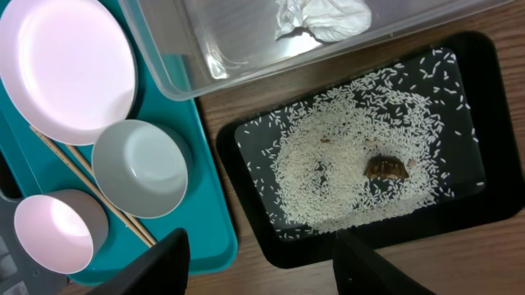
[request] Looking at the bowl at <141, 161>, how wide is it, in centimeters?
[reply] That'd be about 11.2 centimeters.
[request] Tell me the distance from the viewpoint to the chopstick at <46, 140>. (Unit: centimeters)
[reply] Roughly 36.4 centimeters from the viewpoint.
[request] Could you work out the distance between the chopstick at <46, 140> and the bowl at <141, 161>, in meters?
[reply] About 0.143 meters.
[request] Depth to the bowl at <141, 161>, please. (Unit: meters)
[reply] The camera is 0.349 meters from the bowl at <141, 161>.
